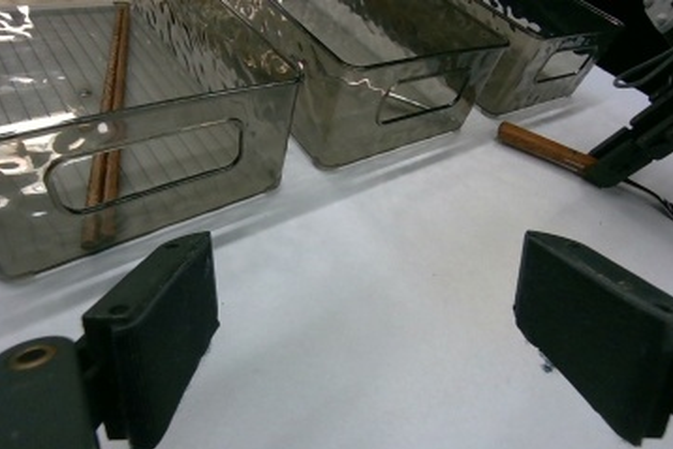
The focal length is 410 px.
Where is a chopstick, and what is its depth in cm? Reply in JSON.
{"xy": [104, 177], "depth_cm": 22.4}
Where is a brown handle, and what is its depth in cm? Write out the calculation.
Location: (516, 136)
Endpoints: (499, 130), (588, 166)
Size in the image = sqrt((588 - 499)^2 + (166 - 130)^2) = 96 px
Real size: about 7.7 cm
Depth = focal length * real size / size in the image = 410 * 7.7 / 96 = 32.9 cm
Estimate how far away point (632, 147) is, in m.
0.305
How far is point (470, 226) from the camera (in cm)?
27.2
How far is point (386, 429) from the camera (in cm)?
17.5
